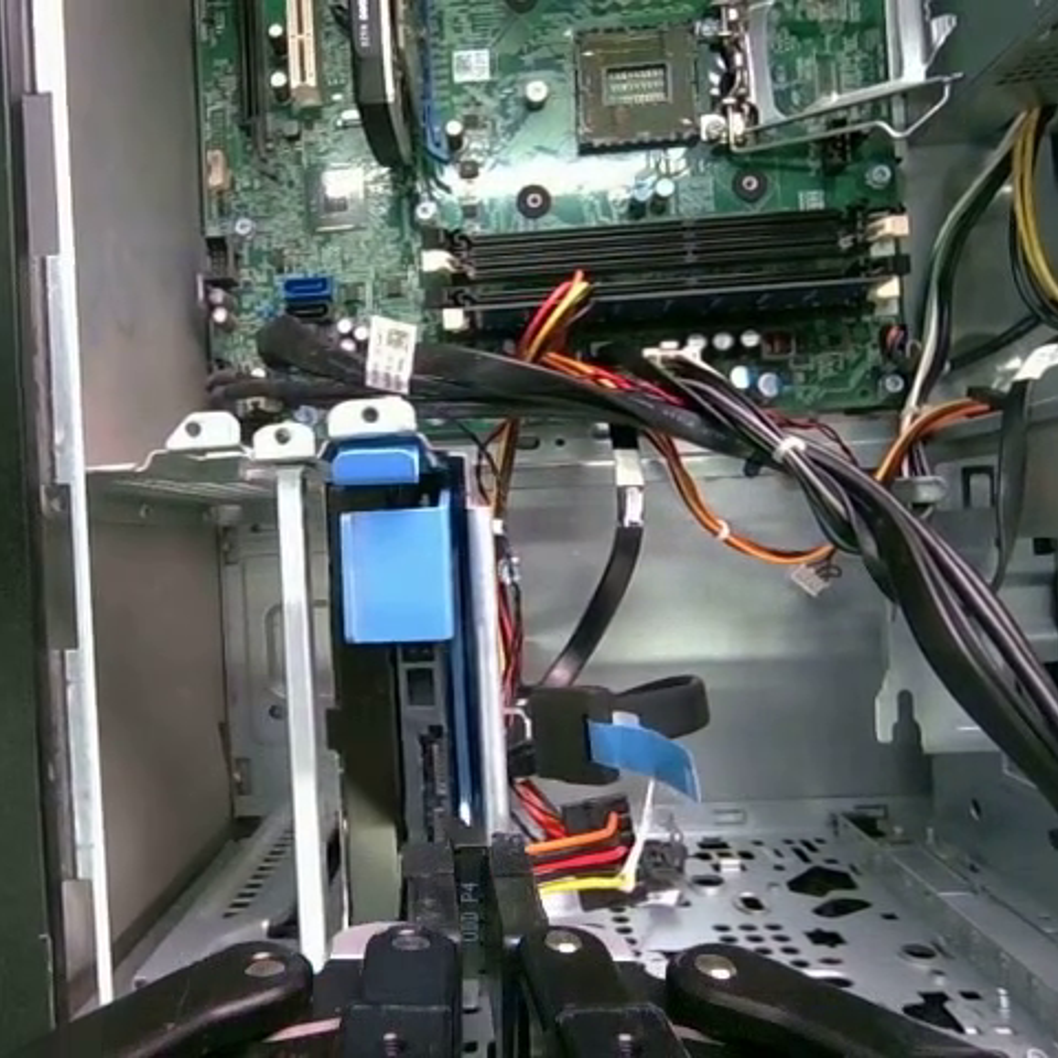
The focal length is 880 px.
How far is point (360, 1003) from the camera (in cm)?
9.9
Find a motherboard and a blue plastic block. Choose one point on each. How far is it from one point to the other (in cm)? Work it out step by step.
Motherboard: at (422, 164), depth ≈ 31.0 cm
Blue plastic block: at (397, 552), depth ≈ 17.3 cm
Offset in the image plane ≈ 13.6 cm
Depth offset = 31.0 - 17.3 = 13.7 cm
Total distance = √(offset in the image plane² + depth offset²) = √(13.6² + 13.7²) = 19.3 cm
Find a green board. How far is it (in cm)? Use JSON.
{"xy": [298, 197], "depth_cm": 31.5}
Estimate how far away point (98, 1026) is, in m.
0.093
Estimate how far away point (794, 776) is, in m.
0.318
